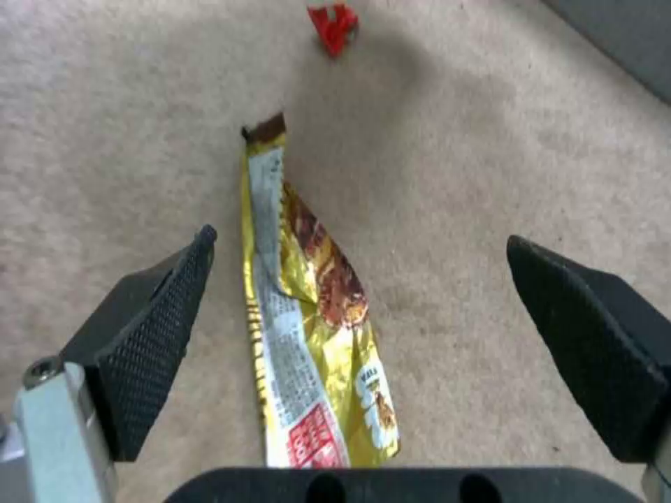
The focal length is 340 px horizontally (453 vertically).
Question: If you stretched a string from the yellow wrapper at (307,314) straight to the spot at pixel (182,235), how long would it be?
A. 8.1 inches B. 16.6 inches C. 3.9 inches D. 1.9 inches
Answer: C.

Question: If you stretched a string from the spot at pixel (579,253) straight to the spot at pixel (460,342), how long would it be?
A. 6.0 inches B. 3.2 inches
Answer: A.

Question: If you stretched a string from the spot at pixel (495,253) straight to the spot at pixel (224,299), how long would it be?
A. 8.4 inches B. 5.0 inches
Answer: A.

